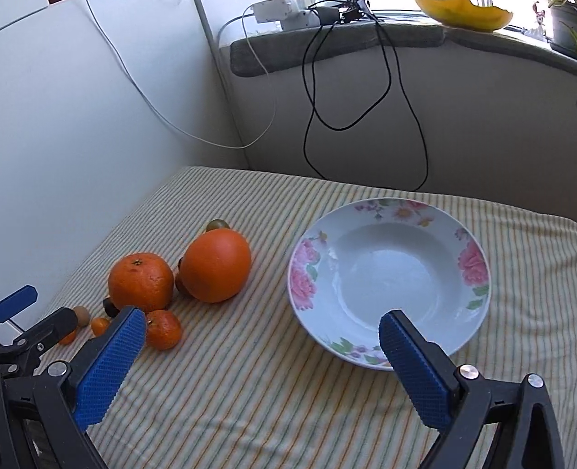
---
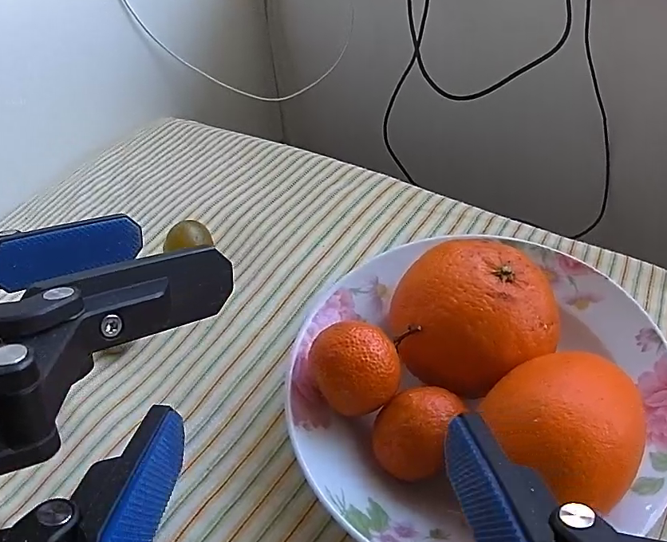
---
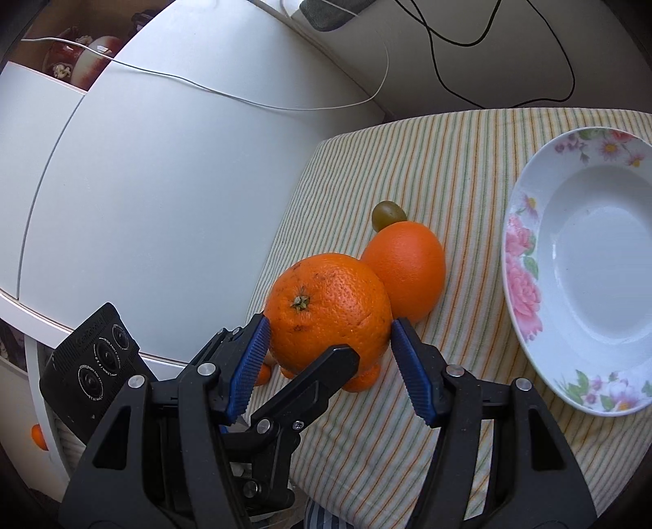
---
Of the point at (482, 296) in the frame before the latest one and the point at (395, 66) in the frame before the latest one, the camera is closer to the point at (482, 296) in the frame before the latest one.
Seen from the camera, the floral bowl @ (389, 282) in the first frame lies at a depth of 25cm.
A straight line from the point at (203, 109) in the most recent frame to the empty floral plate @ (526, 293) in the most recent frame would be 41cm long.
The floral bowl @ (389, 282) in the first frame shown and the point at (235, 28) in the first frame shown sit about 61cm from each other.
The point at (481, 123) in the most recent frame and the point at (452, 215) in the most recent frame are 10cm apart.
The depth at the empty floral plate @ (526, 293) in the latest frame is 10cm.
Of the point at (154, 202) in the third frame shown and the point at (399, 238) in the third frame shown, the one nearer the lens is the point at (399, 238) in the third frame shown.
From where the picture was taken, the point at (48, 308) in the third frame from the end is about 31cm away.
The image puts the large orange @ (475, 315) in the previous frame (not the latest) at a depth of 18cm.
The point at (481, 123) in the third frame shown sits 18cm from the camera.
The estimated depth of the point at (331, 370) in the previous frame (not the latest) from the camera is 18cm.
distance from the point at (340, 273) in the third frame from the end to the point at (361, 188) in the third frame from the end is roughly 15cm
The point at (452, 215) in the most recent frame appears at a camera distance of 18cm.
